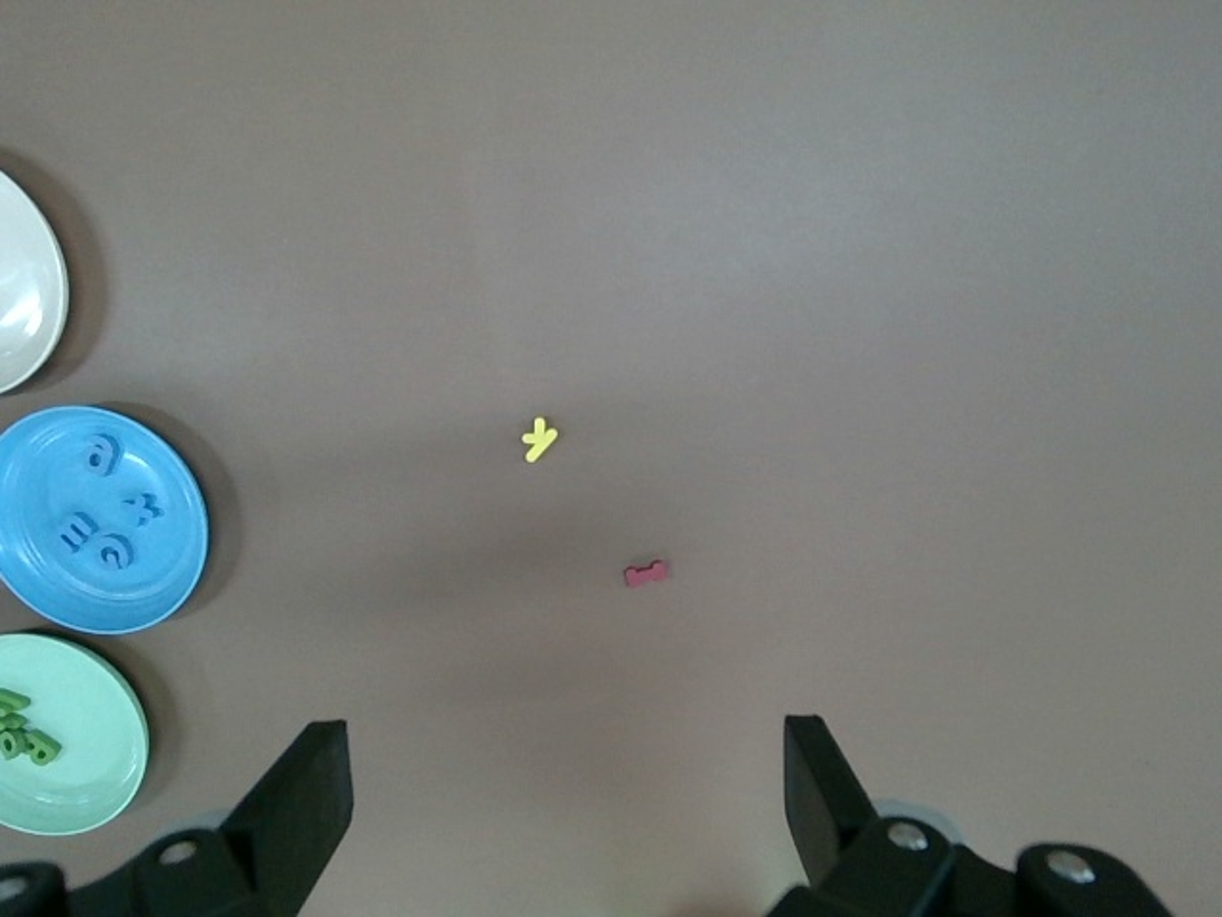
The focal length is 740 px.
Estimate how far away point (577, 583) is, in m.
0.63
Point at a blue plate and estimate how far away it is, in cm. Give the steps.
Pixel: (104, 516)
Endpoints: (104, 409), (104, 633)
Span in pixels = 633 - 409 = 224 px
Real span ≈ 19.6 cm
Depth = focal length * real span / span in pixels = 740 * 19.6 / 224 = 64.8 cm
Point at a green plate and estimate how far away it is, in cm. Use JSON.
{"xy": [83, 702], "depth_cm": 66.2}
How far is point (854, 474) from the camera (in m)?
0.60
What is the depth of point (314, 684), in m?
0.66
